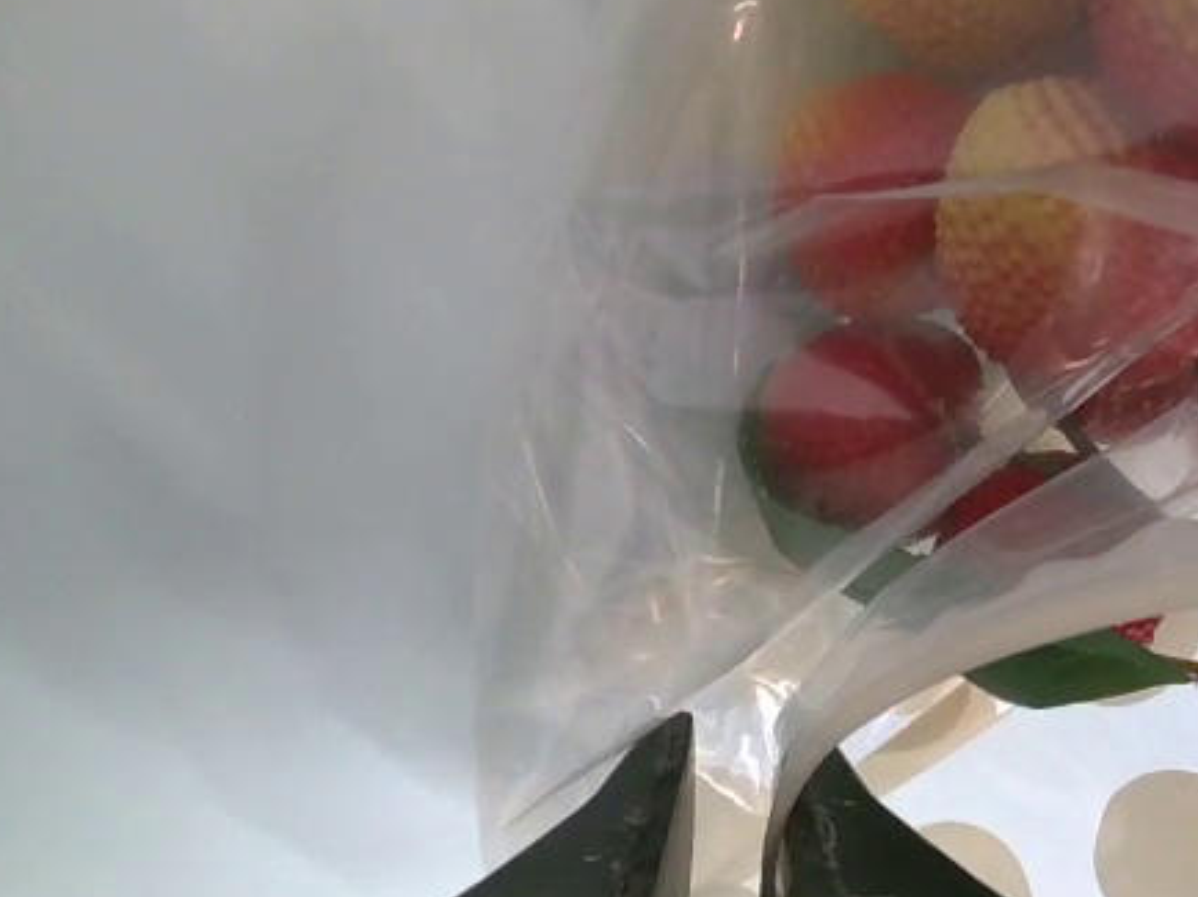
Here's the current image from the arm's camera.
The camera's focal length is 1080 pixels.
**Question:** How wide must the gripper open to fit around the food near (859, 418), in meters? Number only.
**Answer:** 0.035

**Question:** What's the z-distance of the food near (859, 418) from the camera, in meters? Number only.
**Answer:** 0.157

